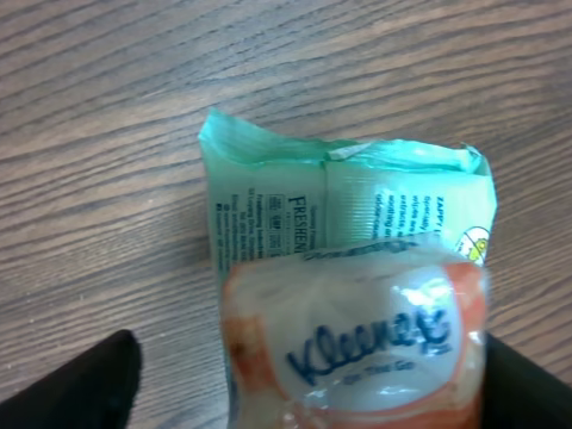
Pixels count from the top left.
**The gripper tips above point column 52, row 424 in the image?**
yes

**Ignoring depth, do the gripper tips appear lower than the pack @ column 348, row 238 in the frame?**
yes

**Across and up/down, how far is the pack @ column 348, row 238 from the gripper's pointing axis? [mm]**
right by 14 millimeters and up by 26 millimeters

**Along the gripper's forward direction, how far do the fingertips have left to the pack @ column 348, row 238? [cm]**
approx. 1.1 centimeters

